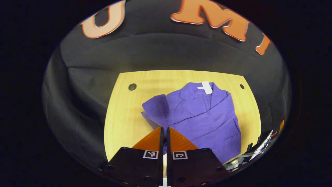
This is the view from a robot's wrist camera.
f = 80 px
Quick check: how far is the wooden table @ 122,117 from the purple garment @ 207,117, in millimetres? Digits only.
458
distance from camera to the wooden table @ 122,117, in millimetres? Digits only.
397
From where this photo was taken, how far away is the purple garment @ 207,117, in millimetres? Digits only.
380
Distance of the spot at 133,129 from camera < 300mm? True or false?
False
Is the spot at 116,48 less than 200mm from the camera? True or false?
False
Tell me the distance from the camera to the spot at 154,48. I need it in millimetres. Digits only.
336
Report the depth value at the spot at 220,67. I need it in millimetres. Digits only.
486
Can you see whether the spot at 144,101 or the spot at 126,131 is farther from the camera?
spot at 144,101
